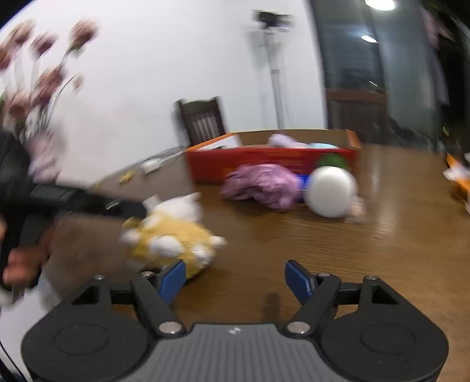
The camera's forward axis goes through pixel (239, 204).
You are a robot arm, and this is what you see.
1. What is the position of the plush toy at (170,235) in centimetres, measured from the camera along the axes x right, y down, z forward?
-5.8, 2.1, 18.9
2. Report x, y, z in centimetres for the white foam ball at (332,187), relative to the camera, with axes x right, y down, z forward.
11.5, -3.0, 24.3
